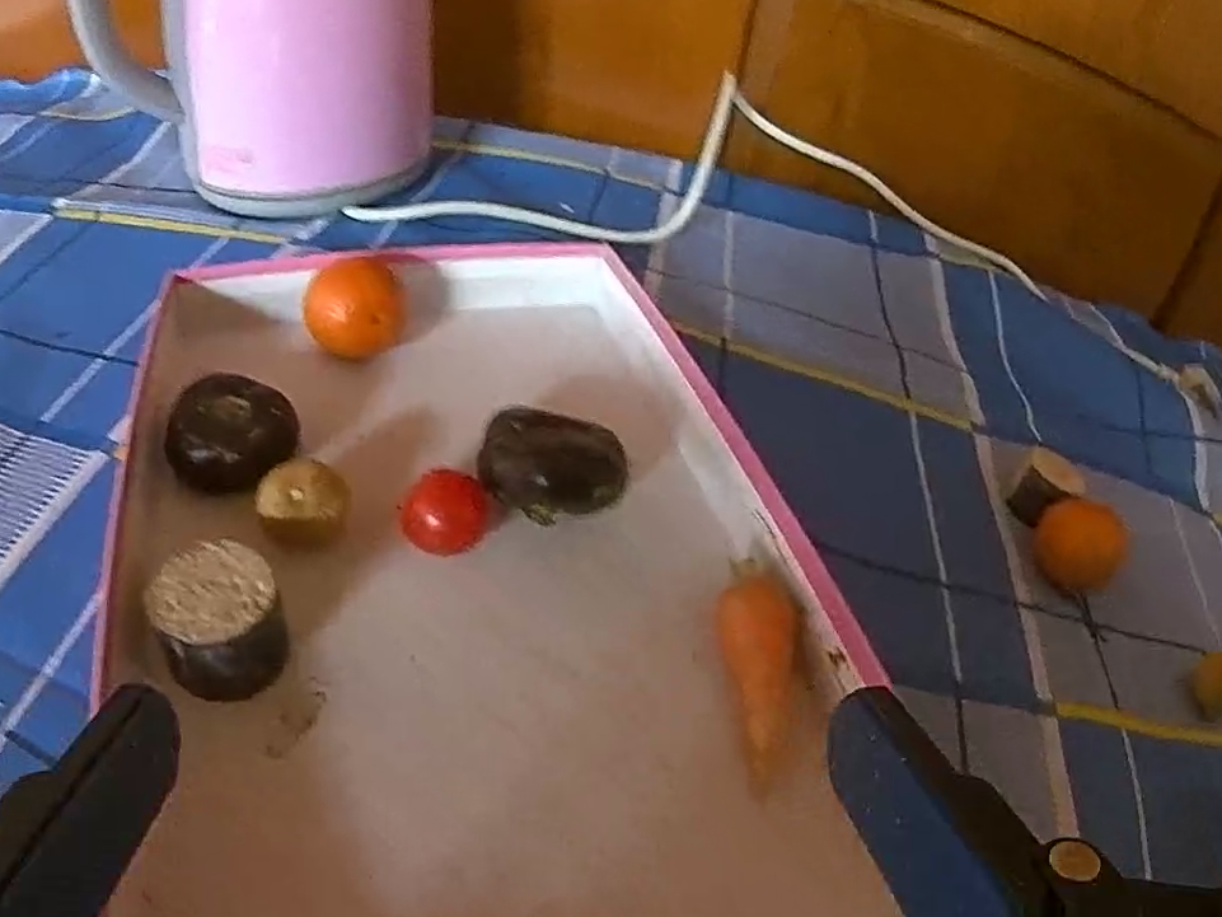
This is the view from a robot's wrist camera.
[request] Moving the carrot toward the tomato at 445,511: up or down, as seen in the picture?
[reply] Up.
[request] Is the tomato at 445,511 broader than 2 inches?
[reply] No.
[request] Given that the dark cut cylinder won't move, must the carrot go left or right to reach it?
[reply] Left.
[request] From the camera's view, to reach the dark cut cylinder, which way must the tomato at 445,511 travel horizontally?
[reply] Left.
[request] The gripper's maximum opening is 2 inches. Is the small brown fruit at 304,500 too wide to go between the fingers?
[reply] No.
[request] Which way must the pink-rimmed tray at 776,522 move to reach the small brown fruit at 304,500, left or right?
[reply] Left.
